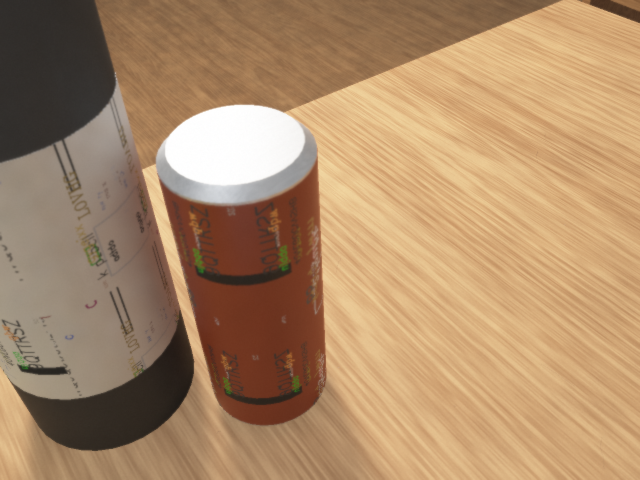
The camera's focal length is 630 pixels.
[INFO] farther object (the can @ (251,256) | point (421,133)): point (421,133)
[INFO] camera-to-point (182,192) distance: 191 mm
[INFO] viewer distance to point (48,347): 223 mm
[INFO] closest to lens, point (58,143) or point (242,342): point (58,143)
